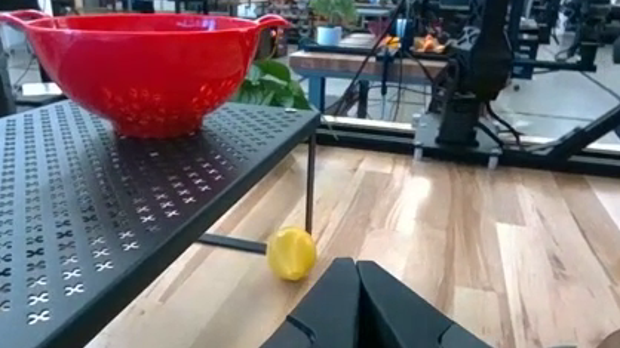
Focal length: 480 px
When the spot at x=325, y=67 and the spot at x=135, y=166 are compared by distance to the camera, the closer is the spot at x=135, y=166.
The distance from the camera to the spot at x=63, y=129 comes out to 33.8 cm.
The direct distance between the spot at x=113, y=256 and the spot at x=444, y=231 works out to 37.9 cm.
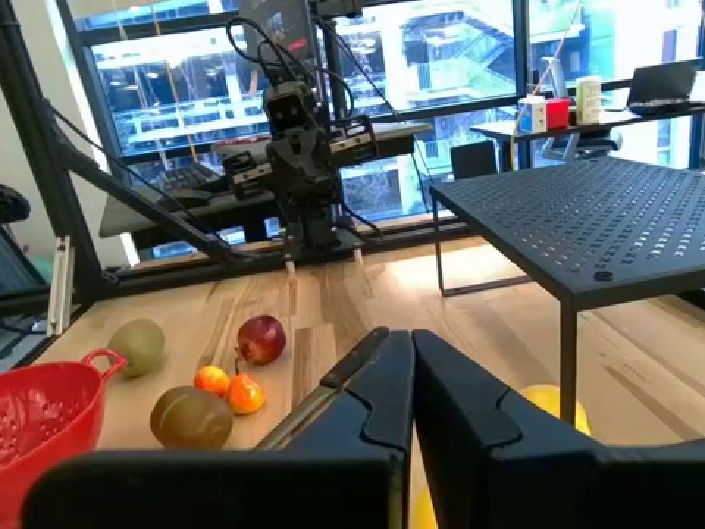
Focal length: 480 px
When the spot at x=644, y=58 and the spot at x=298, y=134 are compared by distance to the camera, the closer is the spot at x=298, y=134.
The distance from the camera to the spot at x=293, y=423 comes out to 38.7 cm.
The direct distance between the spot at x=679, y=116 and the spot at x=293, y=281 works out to 247.1 cm.
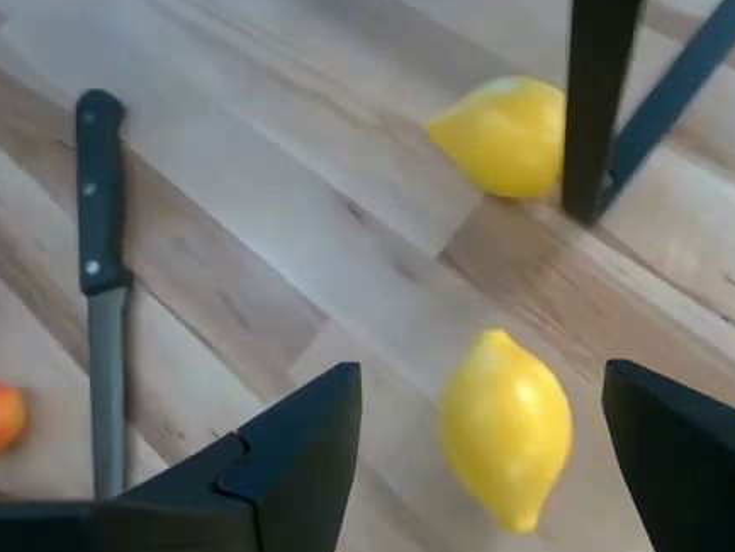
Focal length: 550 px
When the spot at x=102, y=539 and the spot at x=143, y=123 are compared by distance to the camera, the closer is the spot at x=102, y=539.
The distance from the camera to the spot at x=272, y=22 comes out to 28.7 cm.
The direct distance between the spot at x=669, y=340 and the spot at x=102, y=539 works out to 19.4 cm.
